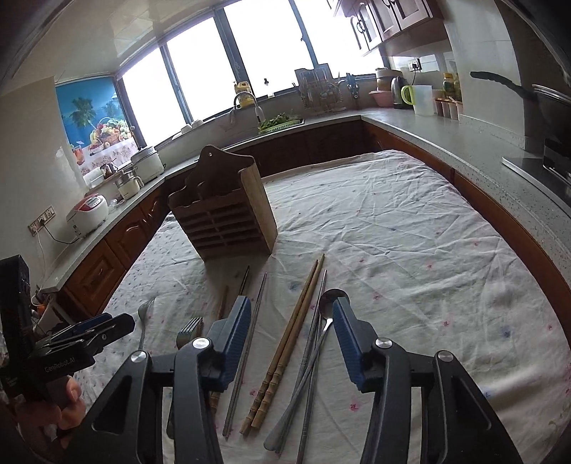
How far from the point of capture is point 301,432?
0.14m

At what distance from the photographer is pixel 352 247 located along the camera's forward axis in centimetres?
30.8

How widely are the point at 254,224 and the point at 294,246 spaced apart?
0.241 feet

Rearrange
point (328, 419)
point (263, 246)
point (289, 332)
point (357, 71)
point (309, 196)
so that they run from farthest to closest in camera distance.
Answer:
point (357, 71) → point (309, 196) → point (263, 246) → point (289, 332) → point (328, 419)

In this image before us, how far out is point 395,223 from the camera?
318 millimetres

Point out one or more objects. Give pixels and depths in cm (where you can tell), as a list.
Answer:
- rice cooker [87,214]
- metal spoon [327,304]
- flowered white cloth [410,232]: 29.1 cm

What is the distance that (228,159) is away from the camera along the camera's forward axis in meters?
0.33

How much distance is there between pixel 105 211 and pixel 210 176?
127.9 centimetres

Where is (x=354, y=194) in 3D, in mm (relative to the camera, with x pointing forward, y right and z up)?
(427, 131, 103)

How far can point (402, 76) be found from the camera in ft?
3.56

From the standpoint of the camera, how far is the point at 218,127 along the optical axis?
1674 mm

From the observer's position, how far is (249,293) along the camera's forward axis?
29.5cm

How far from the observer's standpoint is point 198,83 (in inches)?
62.35

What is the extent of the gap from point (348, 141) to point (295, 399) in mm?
1331

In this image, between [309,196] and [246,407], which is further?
[309,196]

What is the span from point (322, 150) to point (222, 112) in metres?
1.18

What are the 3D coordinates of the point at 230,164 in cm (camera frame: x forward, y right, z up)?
(33.1, -9.6, 13.0)

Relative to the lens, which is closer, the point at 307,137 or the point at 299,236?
the point at 299,236
